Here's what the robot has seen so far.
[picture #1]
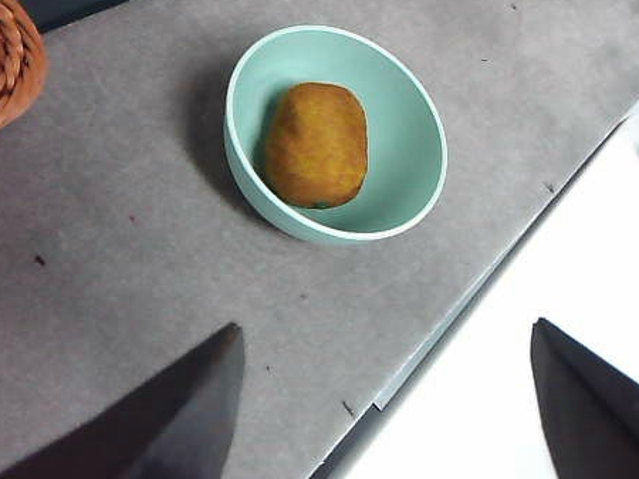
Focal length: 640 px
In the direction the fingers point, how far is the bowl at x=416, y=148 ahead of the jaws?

9.6 inches

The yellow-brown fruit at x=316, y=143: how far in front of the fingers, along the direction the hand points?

8.1 inches

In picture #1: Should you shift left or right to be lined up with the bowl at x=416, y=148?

right

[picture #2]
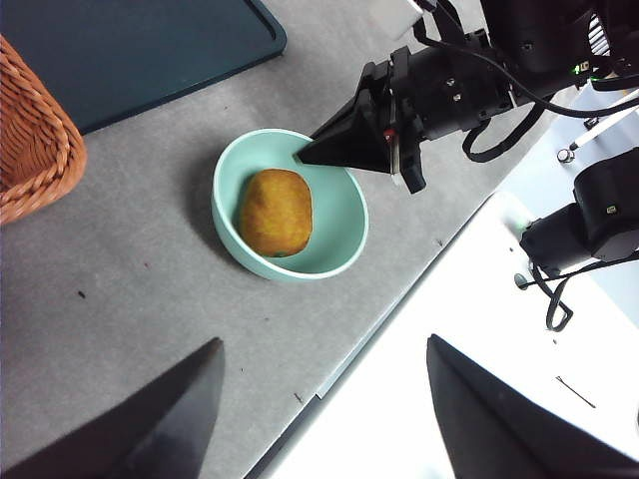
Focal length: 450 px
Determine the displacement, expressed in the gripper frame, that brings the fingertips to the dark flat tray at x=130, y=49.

6.4 inches to the left, 3.4 inches up, 11.7 inches forward

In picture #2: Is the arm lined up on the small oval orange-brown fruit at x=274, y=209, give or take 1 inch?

no

